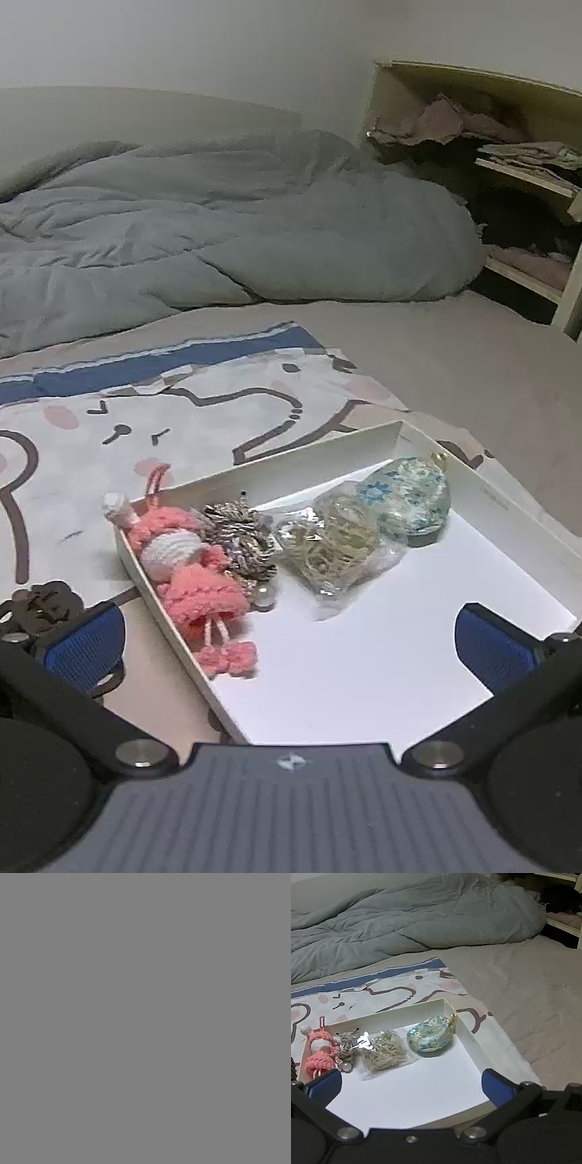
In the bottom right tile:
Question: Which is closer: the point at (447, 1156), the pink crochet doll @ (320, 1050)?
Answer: the point at (447, 1156)

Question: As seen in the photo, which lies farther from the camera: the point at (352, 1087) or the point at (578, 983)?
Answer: the point at (578, 983)

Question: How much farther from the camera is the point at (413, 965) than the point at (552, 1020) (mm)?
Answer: roughly 248 millimetres

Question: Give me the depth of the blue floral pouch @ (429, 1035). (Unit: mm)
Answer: roughly 405 millimetres

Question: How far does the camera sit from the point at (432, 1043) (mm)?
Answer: roughly 396 millimetres

